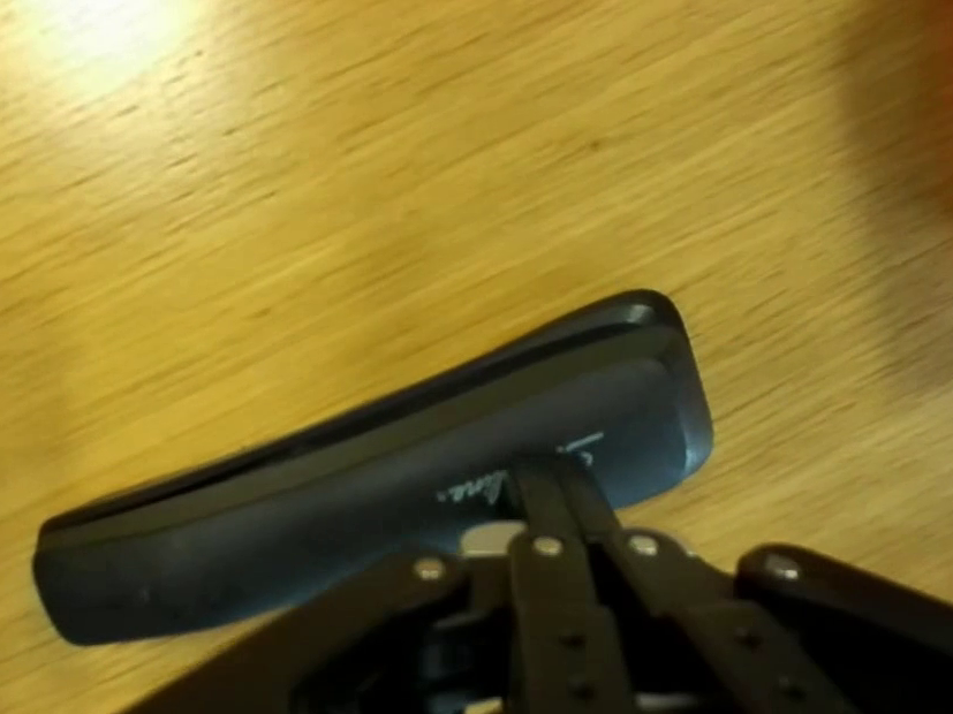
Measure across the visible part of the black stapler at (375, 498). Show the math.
Physical span ≈ 15.4 cm
Edge pixels: (54, 626), (697, 371)
Apparent span = √((697 − 54)² + (626 − 371)²) = 692 px
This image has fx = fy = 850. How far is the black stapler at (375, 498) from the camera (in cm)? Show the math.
Depth = focal length × physical span ÷ apparent span = 850 × 15.4 ÷ 692 = 18.9 cm
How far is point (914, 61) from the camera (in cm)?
21.3
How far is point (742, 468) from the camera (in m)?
0.228
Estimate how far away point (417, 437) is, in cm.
18.0
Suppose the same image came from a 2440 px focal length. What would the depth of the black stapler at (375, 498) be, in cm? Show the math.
Depth = focal length × physical span ÷ apparent span = 2440 × 15.4 ÷ 692 = 54.3 cm
